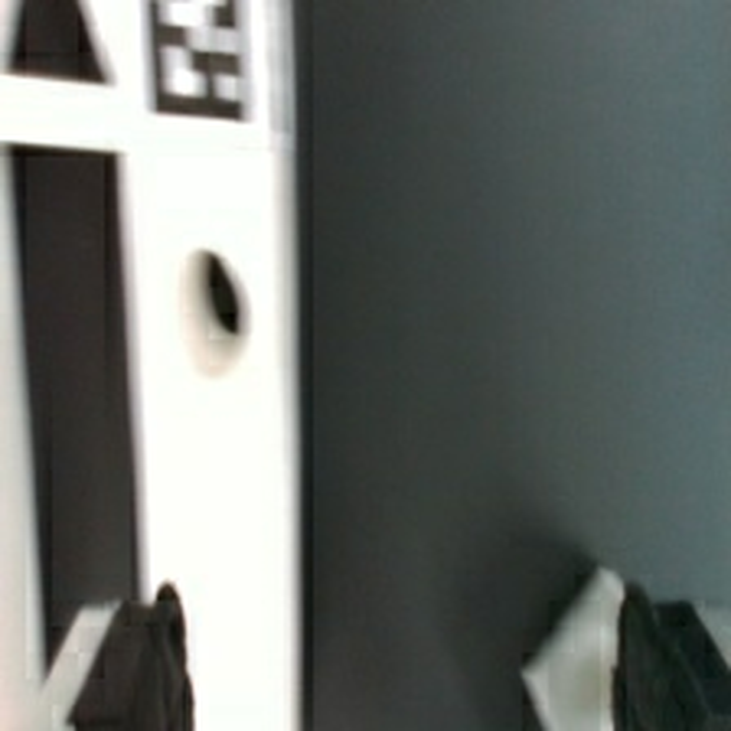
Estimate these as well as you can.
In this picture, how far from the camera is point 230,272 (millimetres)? 146
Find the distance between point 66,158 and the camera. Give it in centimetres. 14.1
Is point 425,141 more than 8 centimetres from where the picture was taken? yes
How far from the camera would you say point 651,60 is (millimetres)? 147
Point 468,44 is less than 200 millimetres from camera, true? yes
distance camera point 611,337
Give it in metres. 0.154
